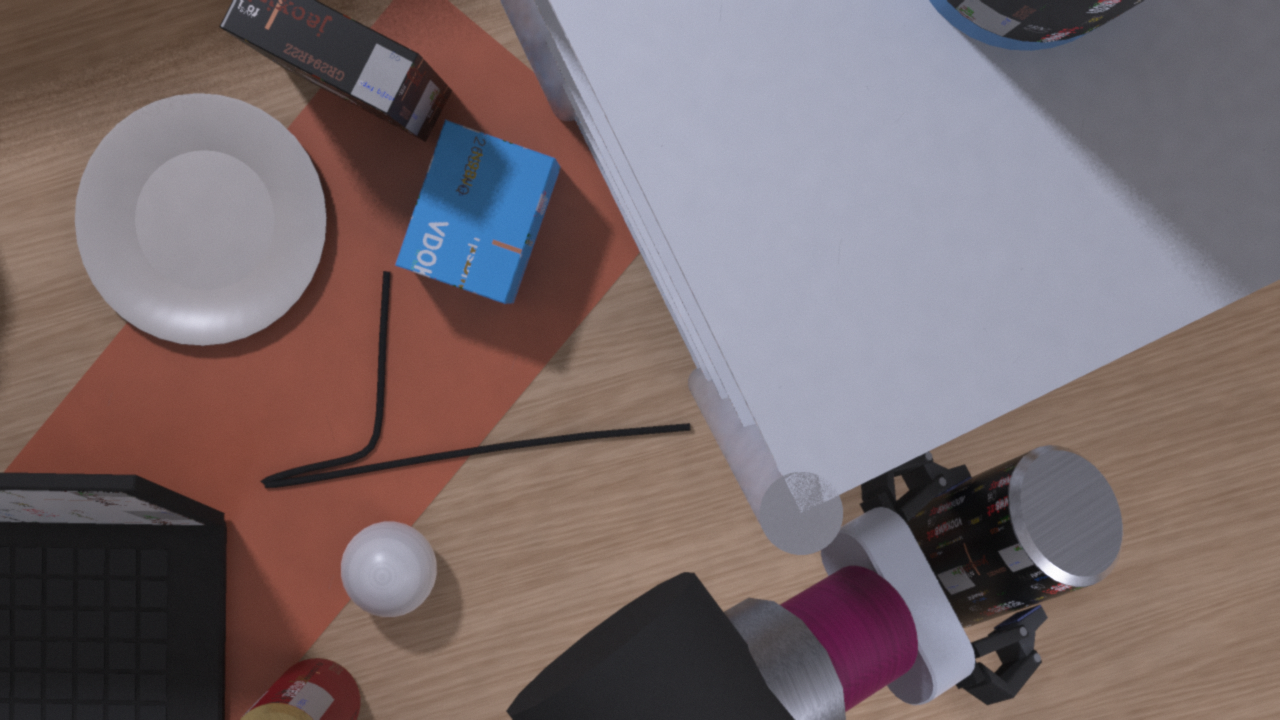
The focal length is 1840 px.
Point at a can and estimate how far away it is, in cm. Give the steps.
Pixel: (1021, 534)
Endpoints: (992, 468), (1050, 598)
Apparent size = √((1050 − 992)² + (598 − 468)²) = 142 px
Real size ≈ 7.1 cm
Distance from the camera = focal length × real size / apparent size = 1840 × 7.1 / 142 = 92.0 cm
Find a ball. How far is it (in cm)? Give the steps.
Pixel: (388, 569)
Endpoints: (341, 569), (436, 569)
Apparent size = 436 − 341 = 95 px
Real size ≈ 5.5 cm
Distance from the camera = focal length × real size / apparent size = 1840 × 5.5 / 95 = 106.5 cm
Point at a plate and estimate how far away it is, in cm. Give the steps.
Pixel: (200, 219)
Endpoints: (200, 93), (200, 344)
Apparent size = 344 − 93 = 251 px
Real size ≈ 15.0 cm
Distance from the camera = focal length × real size / apparent size = 1840 × 15.0 / 251 = 110.0 cm
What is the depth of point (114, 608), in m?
1.115
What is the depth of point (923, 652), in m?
0.900
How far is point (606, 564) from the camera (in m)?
1.127
